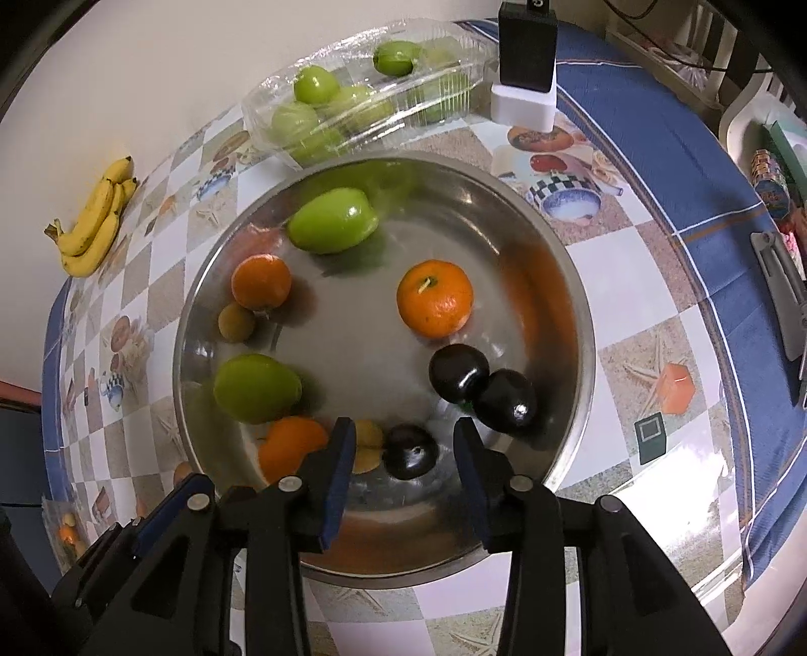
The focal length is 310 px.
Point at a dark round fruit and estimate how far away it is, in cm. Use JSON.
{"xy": [458, 367], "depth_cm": 13.6}
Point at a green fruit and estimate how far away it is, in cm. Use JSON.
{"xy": [253, 388], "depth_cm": 14.6}
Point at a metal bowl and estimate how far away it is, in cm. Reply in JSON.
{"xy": [340, 331], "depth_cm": 17.5}
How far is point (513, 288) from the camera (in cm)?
15.1
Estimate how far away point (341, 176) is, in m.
0.17
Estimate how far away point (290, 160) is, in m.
0.18
